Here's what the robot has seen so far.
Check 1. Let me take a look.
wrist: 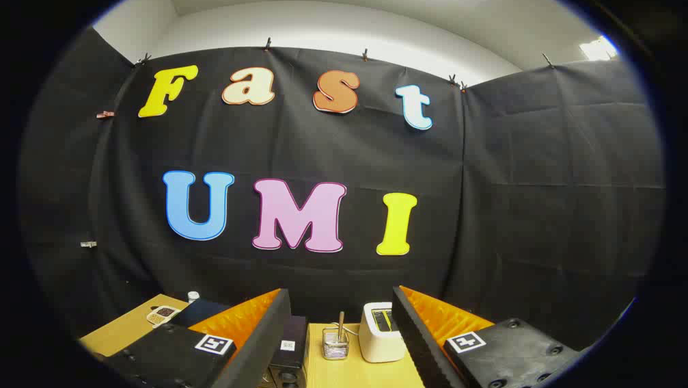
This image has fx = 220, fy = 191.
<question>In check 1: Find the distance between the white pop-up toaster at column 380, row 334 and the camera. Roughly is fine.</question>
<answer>46 cm</answer>
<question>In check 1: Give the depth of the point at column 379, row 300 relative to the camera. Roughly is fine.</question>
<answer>90 cm</answer>
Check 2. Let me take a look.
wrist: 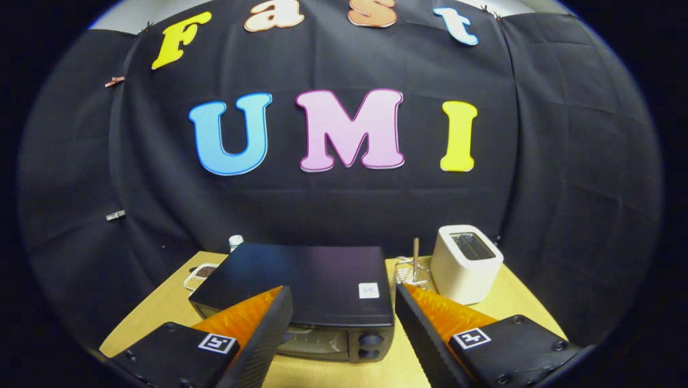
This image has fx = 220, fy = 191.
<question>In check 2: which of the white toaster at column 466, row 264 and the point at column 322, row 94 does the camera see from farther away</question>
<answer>the point at column 322, row 94</answer>
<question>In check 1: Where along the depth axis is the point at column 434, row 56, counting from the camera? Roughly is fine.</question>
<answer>108 cm</answer>
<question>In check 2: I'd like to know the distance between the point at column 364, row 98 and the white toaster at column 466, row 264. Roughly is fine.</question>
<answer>66 cm</answer>
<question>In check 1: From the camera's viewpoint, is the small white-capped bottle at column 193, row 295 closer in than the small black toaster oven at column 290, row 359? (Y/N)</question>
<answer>N</answer>
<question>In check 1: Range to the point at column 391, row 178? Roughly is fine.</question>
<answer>93 cm</answer>
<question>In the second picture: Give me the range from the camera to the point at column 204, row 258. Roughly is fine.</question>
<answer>74 cm</answer>
